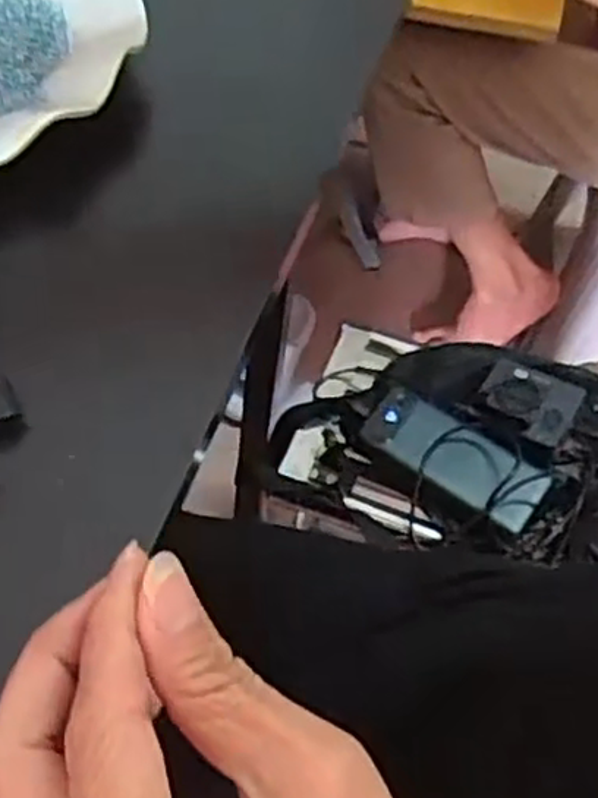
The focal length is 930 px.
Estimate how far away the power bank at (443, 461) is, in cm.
77.6
